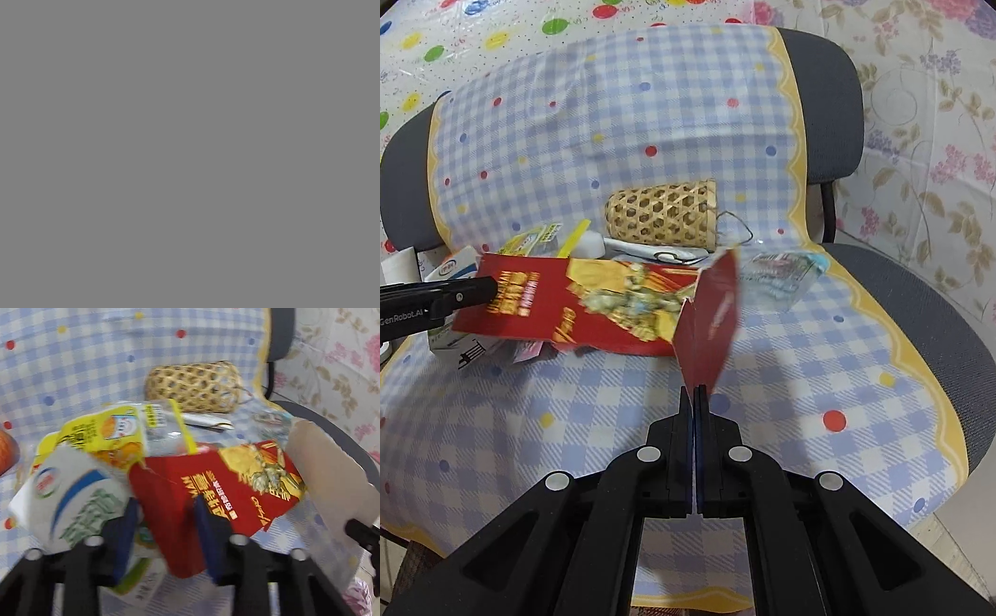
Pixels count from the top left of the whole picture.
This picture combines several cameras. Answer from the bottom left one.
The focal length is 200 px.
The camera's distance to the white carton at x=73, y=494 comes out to 109 millimeters.
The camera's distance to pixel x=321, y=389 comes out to 476 millimeters.
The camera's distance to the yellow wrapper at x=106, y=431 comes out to 175 millimeters.
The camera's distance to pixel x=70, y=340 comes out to 189 millimeters.
